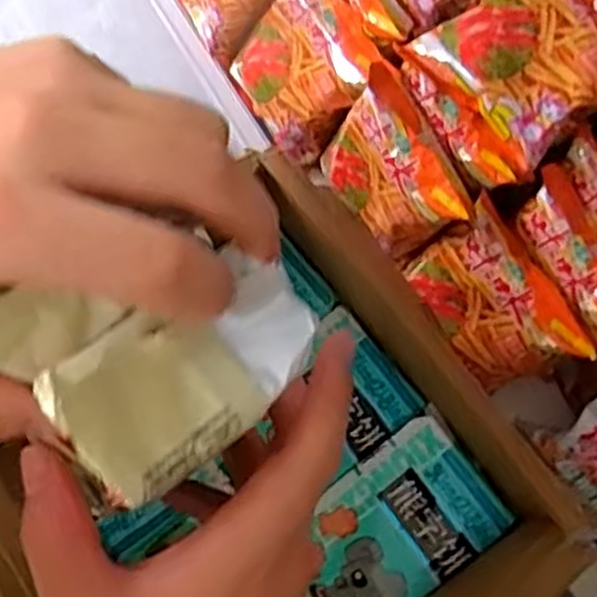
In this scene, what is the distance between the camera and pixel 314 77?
61.5cm

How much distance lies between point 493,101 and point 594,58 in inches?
2.93

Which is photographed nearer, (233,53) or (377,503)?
(377,503)

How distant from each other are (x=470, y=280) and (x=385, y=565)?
212 mm

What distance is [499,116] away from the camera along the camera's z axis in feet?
1.756

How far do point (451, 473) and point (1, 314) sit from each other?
0.336 meters

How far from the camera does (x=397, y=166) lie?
0.561 metres

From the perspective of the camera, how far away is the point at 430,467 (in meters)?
0.482

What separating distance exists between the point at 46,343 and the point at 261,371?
66 millimetres

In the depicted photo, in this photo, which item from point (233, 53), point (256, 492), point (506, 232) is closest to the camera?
point (256, 492)

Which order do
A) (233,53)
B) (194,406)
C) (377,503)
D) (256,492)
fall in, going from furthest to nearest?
(233,53)
(377,503)
(256,492)
(194,406)

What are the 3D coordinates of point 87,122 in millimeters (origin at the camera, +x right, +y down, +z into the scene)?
(-58, -49, 205)

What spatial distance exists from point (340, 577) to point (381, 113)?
320 millimetres

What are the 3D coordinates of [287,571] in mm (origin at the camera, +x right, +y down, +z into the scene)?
(-4, 93, 269)

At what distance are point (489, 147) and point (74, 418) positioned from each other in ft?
1.387

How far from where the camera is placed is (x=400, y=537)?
0.478 meters

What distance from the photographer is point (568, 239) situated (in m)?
0.551

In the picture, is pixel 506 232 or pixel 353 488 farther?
pixel 506 232

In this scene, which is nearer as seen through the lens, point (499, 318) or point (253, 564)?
point (253, 564)

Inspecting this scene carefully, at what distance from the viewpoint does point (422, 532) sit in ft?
1.565

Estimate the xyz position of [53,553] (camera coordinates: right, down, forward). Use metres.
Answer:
(-0.081, 0.084, 0.256)

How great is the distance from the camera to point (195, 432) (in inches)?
8.89

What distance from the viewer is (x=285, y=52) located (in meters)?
0.629
